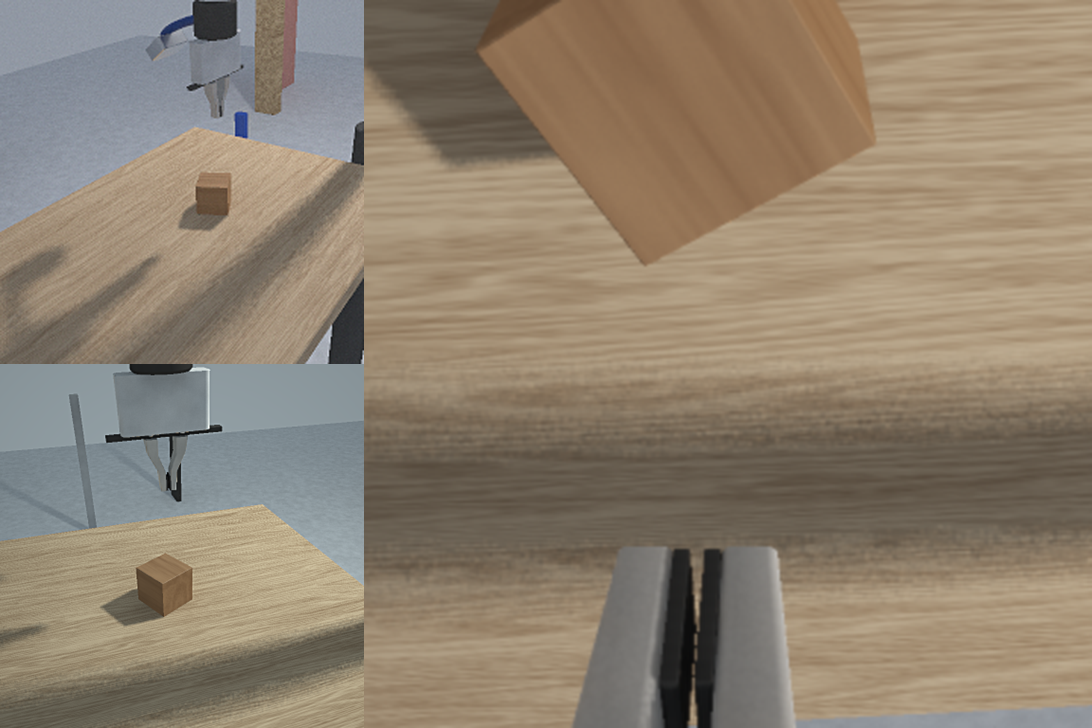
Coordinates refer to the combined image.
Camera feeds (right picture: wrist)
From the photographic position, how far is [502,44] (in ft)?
0.68

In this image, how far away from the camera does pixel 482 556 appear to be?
14.32 inches

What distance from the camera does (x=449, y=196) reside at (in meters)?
0.29

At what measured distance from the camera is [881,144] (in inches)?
10.83

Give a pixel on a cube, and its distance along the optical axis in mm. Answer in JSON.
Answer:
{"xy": [682, 51], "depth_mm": 207}

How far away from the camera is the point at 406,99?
0.27 metres

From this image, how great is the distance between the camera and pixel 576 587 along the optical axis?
1.219 ft

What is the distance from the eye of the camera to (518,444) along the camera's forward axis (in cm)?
33.5

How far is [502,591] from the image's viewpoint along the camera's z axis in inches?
14.69
